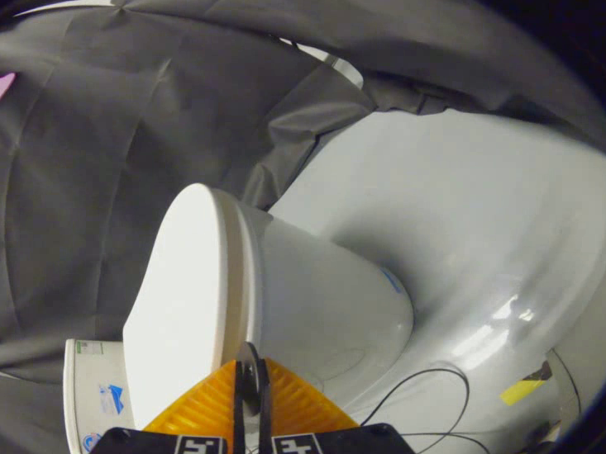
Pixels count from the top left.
Operator: Is the surface at (266, 160) further away from the camera than the surface at (424, 144)? Reply YES or NO.
Robot: YES
Operator: Guess how far the glossy white floor located at (460, 205) is from the lens. Give it in centimetres.
Robot: around 45.9cm
Operator: In this picture, how far from the camera is the surface at (181, 162) in centimetres?
Robot: around 76.6cm
Operator: Work out how far the surface at (222, 87) is from the camera's viewpoint. Give it in centimetres.
Robot: around 65.0cm
Operator: How far from the glossy white floor located at (460, 205) is the surface at (180, 100) in centimetres?
Robot: around 76.7cm
Operator: What is the depth value of the surface at (260, 164) in centimetres?
Robot: around 89.8cm
Operator: In this photo, does the surface at (180, 100) lie less than 100cm from the point the shot was taken from? Reply YES or NO.
Robot: YES
Operator: How far would I have to move to get from the surface at (222, 87) to the surface at (266, 160) in a straight line in centimetres?
Robot: around 33.7cm
